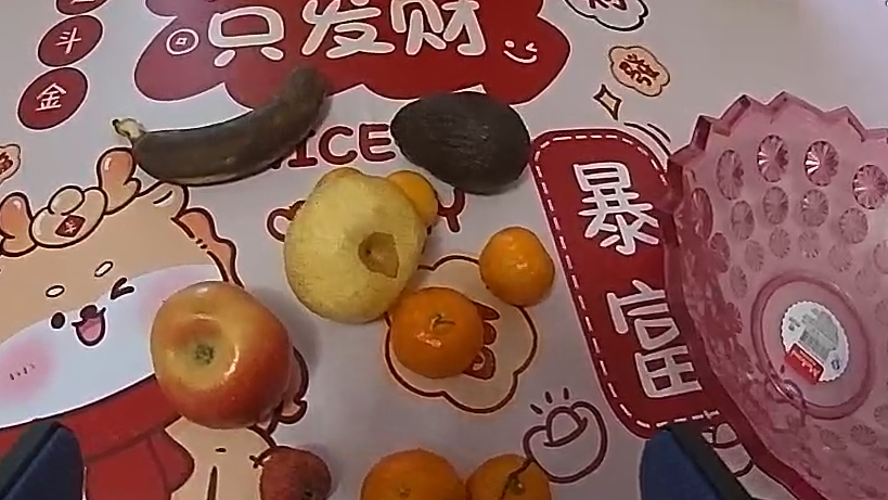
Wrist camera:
Where in the image can you see the pink plastic fruit dish? (847,307)
Point to a dark banana. (240,146)
Determine the physical width of the red apple @ (220,353). No need to be exact. ~61 mm
At which pixel can you see the yellow pear, and how far away, in millimeters? (354,244), 304 mm
